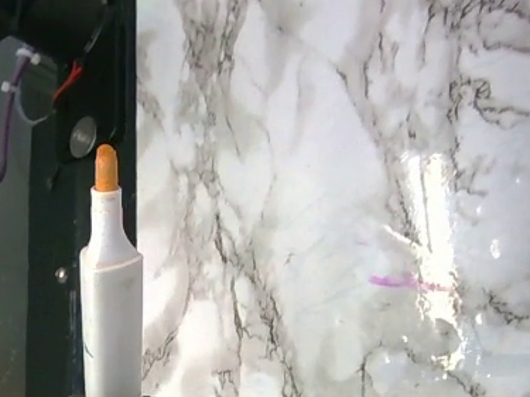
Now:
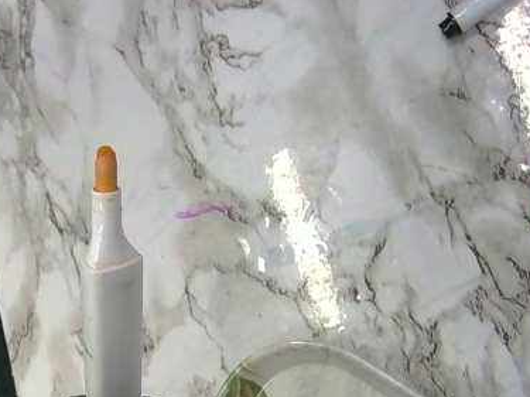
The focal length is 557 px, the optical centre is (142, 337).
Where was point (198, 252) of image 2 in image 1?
[388, 328]
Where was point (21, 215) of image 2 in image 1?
[183, 230]
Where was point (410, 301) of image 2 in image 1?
out of view
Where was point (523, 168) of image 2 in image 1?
out of view
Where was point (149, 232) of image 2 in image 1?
[331, 289]
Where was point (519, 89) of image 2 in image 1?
out of view
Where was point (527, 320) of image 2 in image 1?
out of view
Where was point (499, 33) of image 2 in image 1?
out of view
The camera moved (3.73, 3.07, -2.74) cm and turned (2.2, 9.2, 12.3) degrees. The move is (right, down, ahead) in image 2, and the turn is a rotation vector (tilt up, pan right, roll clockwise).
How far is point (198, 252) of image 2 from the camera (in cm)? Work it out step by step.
Match in image 1: (388, 328)
Lens distortion: small
Without the rotation = (388, 328) rotated by (-2.2, -9.2, -12.3) degrees = (283, 309)
Parallax in x = 283 - 198 = 85 px
Pixels from centre = 283 - 142 = 141 px
Depth = (focal length × move right - pixels from centre × move ahead) / parallax = (557 × 3.73 - 141 × (-2.74)) / 85 = (2077.61 - (-386.34)) / 85 = 2463.95 / 85 = 29.0 cm
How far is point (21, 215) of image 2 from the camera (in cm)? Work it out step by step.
Match in image 1: (183, 230)
Lens distortion: small
Without the rotation = (183, 230) rotated by (-2.2, -9.2, -12.3) degrees = (73, 255)
Parallax in x = 73 - 21 = 52 px
Pixels from centre = 73 - 142 = -69 px
Depth = (focal length × move right - pixels from centre × move ahead) / parallax = (557 × 3.73 - (-69) × (-2.74)) / 52 = (2077.61 - 189.06) / 52 = 1888.55 / 52 = 36.3 cm
